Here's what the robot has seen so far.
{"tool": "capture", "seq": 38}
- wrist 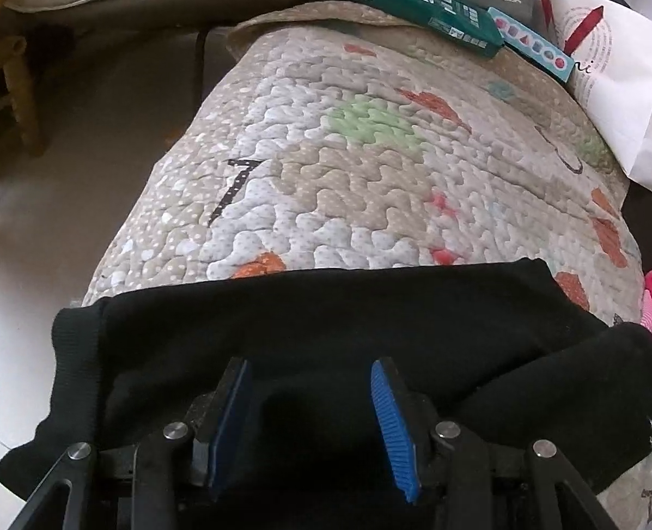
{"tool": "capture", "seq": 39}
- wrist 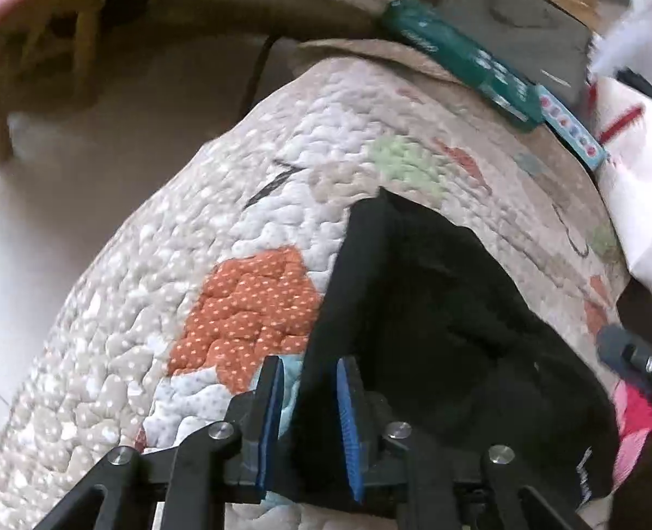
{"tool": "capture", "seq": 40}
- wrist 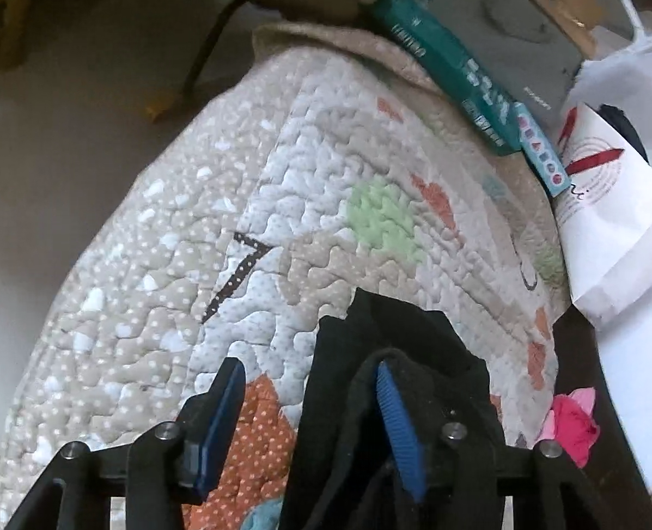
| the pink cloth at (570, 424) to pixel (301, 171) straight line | 57.2 centimeters |
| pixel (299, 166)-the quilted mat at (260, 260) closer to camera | the quilted mat at (260, 260) |
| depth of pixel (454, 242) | 33.7 centimeters |
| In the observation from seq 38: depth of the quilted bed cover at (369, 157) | 24.8 centimeters |
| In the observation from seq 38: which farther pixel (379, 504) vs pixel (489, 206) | pixel (489, 206) |
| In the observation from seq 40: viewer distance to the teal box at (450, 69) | 40.7 centimeters |
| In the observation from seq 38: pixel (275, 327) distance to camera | 14.7 centimeters |
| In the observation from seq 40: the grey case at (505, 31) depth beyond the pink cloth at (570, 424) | 11.1 centimeters |
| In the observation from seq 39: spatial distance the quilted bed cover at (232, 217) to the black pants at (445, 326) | 15.1 centimeters |
